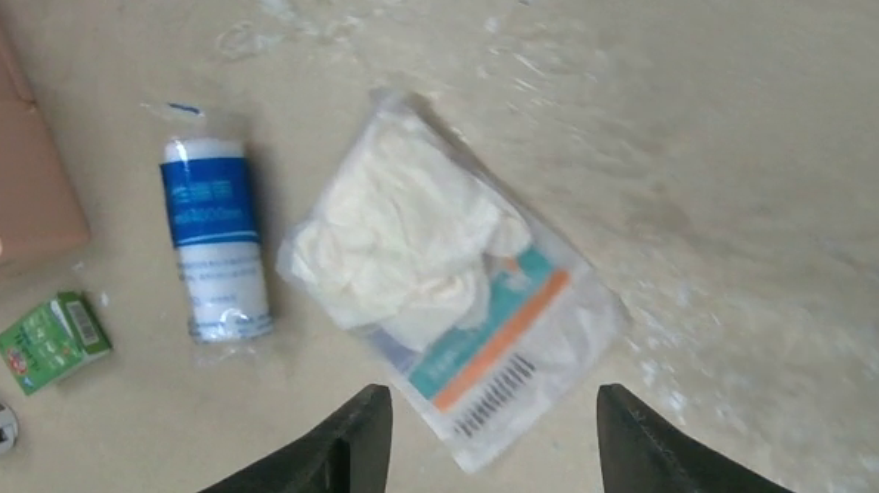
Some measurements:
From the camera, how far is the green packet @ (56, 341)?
12.2 inches
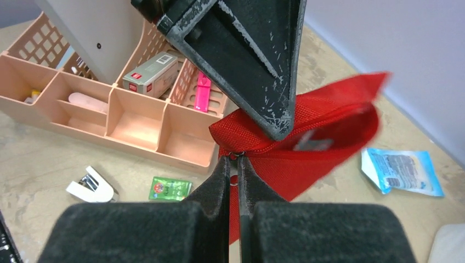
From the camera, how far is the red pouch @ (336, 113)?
5.4 inches
